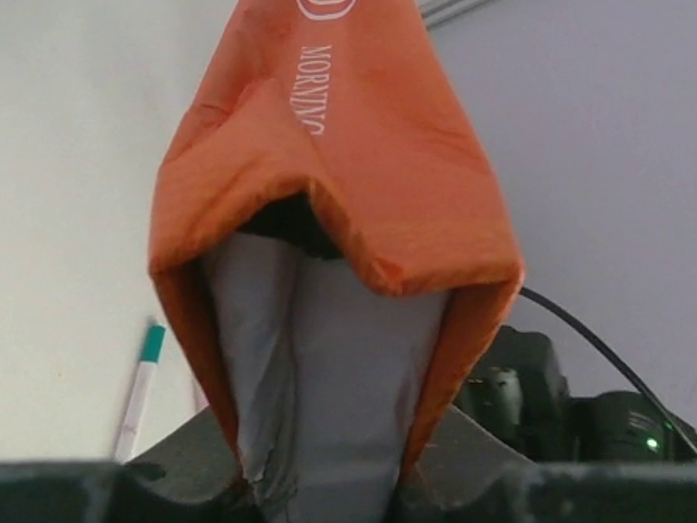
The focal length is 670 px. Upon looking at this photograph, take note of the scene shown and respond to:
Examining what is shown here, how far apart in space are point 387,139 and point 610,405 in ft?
1.411

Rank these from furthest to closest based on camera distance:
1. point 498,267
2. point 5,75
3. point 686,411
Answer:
point 686,411 > point 5,75 > point 498,267

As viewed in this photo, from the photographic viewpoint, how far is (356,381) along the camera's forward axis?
0.222 feet

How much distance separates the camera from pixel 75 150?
1.611ft

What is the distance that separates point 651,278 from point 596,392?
16.5 centimetres

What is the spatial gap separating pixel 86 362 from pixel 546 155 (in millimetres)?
681

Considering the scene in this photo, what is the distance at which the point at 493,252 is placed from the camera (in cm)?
6.3

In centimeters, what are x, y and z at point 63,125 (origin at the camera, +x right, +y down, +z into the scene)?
(-21.0, -10.0, 48.8)

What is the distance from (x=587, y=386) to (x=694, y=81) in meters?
0.408

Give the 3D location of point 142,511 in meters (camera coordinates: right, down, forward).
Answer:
(-0.012, 0.015, 0.039)

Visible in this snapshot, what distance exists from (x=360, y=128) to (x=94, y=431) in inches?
17.17

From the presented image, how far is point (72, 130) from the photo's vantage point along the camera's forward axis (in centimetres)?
49.4

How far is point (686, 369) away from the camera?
0.832 m

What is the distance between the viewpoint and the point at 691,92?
0.827 meters

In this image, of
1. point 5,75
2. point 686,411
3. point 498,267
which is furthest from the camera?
point 686,411

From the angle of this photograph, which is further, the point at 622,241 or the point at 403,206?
the point at 622,241

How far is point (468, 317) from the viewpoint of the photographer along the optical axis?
0.228 ft

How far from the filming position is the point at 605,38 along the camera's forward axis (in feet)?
2.884

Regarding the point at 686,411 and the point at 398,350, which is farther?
the point at 686,411

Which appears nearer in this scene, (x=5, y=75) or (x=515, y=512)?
(x=515, y=512)

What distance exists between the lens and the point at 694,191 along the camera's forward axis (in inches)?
32.54

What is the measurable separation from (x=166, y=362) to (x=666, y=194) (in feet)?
2.138

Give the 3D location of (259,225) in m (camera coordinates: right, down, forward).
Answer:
(-0.008, -0.003, 0.063)
